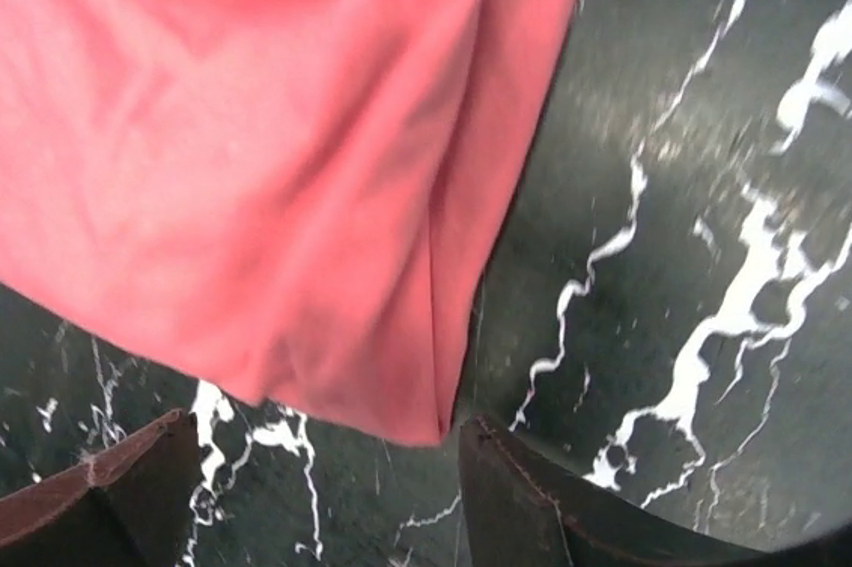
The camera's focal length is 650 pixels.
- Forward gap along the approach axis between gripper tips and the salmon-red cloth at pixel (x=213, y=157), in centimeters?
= 7.1
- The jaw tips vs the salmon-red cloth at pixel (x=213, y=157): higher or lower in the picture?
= lower
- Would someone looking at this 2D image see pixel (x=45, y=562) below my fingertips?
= yes
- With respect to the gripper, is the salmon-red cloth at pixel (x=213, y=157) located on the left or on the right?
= left
